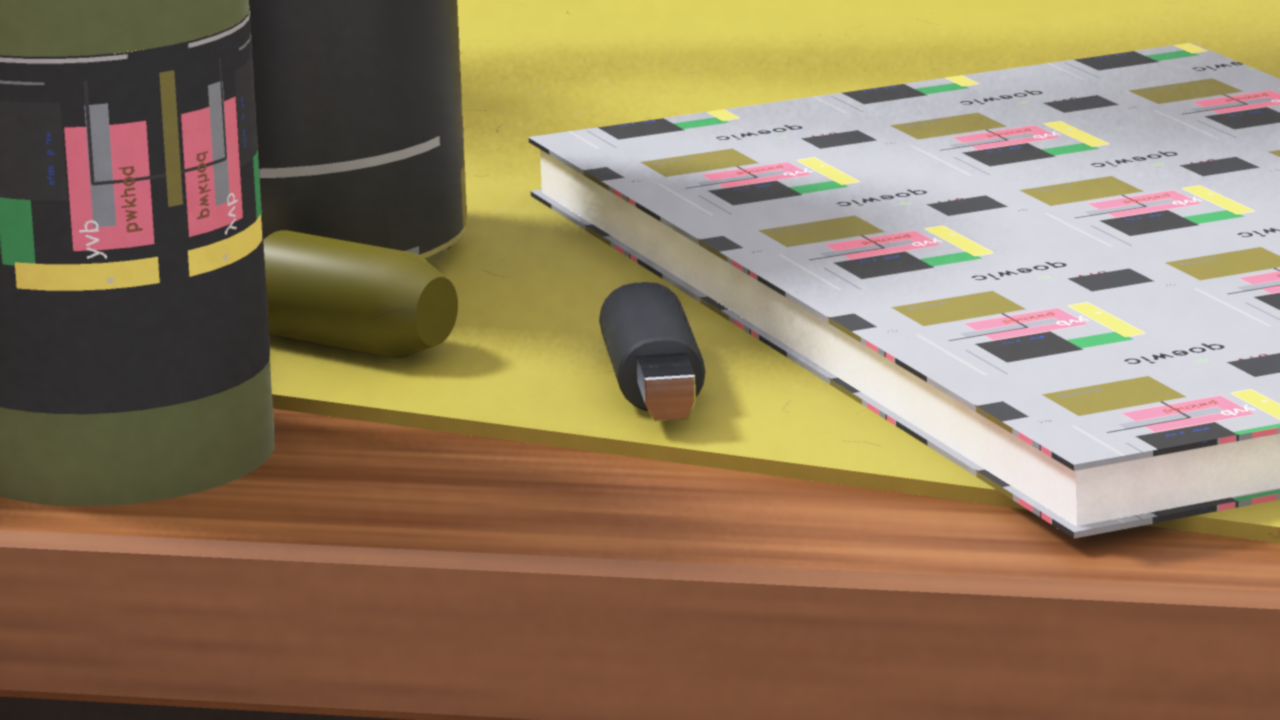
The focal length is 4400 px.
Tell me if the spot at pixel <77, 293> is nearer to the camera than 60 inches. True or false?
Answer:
true
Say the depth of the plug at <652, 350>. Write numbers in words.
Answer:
twenty-eight inches
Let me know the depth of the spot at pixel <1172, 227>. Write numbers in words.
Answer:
thirty inches
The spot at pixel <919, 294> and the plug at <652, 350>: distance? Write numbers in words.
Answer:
two inches
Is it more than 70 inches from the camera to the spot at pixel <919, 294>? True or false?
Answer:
false
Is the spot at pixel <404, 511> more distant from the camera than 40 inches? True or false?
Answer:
false
